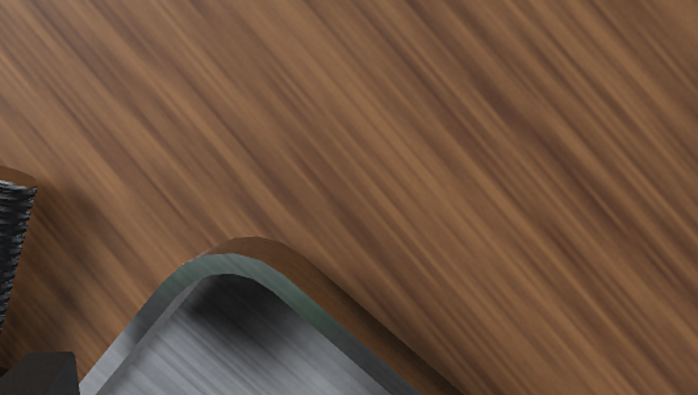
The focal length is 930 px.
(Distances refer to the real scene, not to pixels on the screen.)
How far is it from point 92,289 over to point 393,294? Roughly is fine. Answer: About 5 centimeters.
How far is it from point 385,158 over to point 66,102? Roughly is fine. Answer: About 5 centimeters.
How far is it from point 422,207 over to point 229,79? Roughly is fine. Answer: About 4 centimeters.
Guess how far point 385,158 is from the lens. Roughly is fine. Answer: About 14 centimeters.
